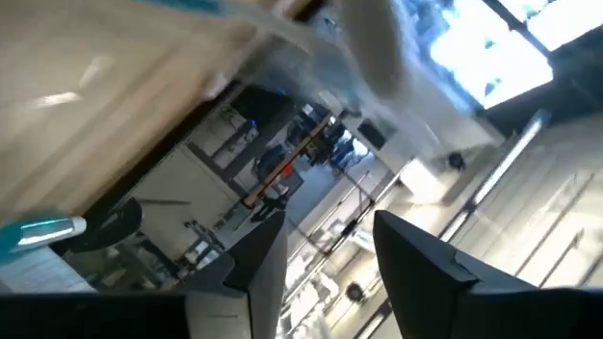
Find the depth of the spot at pixel x=275, y=205. 3.37 m.
Find the depth of the spot at pixel x=563, y=179. 3.32 m.
Find the depth of the spot at pixel x=222, y=181. 3.10 m.
Find the depth of the spot at pixel x=300, y=295. 4.37 m.
Find the depth of the spot at pixel x=475, y=22. 3.63 m.
Find the depth of the spot at pixel x=207, y=153. 3.05 m.
At what distance from the camera does the spot at pixel x=319, y=316 appear? About 4.30 m.
